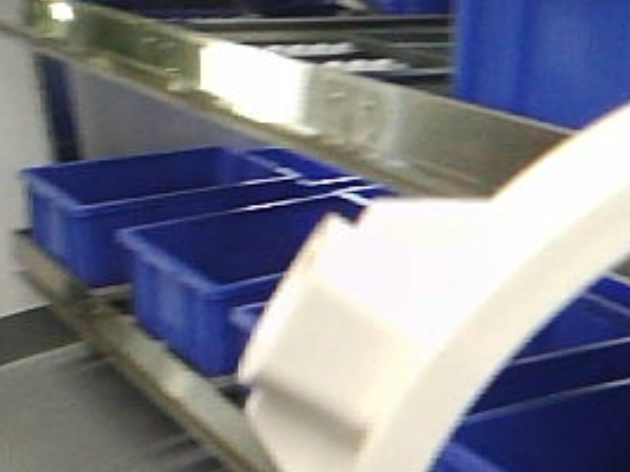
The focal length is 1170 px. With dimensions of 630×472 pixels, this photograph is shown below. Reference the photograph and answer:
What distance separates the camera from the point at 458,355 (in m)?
0.088

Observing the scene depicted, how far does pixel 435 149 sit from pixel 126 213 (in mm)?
1364

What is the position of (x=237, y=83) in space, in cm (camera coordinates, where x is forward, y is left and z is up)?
(135.6, 9.0, 17.6)

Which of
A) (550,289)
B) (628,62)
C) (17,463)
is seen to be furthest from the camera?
(17,463)

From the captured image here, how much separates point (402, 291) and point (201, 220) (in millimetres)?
2069

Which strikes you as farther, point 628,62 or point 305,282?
point 628,62

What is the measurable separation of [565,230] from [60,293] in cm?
234.3

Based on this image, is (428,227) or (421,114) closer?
(428,227)

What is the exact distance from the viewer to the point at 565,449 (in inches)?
59.12

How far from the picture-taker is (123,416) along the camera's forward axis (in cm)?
245.3

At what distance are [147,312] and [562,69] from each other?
123.3cm

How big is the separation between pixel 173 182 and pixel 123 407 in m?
0.502

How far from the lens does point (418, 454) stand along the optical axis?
3.51 inches

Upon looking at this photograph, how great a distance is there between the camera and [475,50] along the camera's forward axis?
104.1 centimetres

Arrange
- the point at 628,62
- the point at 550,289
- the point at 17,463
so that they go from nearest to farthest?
1. the point at 550,289
2. the point at 628,62
3. the point at 17,463

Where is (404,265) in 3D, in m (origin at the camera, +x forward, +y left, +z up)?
(0.096, -0.007, -0.002)

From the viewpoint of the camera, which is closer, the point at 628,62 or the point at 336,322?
the point at 336,322

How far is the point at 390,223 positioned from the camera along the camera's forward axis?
0.334ft

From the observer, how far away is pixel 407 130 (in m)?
1.038

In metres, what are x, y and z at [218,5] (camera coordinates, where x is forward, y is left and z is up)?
(2.023, 0.166, 0.396)

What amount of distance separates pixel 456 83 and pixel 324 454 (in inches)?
38.47

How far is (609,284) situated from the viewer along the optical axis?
1667 millimetres

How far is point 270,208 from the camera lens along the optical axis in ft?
7.284
